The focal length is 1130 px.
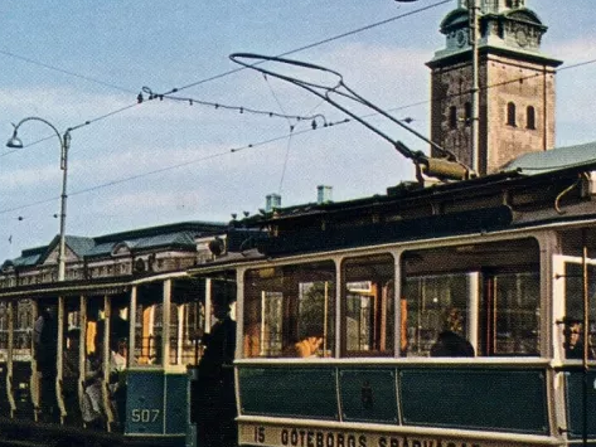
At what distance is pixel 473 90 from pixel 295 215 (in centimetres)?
764

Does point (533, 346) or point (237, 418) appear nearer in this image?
point (533, 346)

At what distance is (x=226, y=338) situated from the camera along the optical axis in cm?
1455

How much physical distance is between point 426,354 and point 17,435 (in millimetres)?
10795

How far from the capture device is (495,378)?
979 centimetres

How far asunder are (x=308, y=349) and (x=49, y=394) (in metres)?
7.04

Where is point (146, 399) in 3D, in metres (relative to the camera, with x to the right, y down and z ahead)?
(-2.13, 2.49, 15.99)

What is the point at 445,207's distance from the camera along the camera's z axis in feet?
35.9

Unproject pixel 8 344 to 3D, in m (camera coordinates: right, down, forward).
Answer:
(-4.97, 2.09, 19.68)

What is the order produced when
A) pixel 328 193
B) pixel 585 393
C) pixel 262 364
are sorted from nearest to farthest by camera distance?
pixel 585 393
pixel 262 364
pixel 328 193

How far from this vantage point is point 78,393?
17.2 meters

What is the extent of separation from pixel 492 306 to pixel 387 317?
142 centimetres

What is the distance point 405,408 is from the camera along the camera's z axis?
1081cm

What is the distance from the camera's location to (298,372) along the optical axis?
41.0 ft

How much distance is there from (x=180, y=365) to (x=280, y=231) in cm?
378

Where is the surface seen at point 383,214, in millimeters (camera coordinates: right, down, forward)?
(896, -92, 11750)

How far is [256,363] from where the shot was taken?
13.3m

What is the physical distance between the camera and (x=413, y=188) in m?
11.9

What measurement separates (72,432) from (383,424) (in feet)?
25.1

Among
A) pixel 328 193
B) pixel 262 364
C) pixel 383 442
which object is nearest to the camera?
pixel 383 442

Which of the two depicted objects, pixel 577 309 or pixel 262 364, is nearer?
pixel 577 309

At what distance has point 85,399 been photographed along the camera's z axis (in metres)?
17.0

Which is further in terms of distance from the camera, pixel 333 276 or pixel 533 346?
pixel 333 276
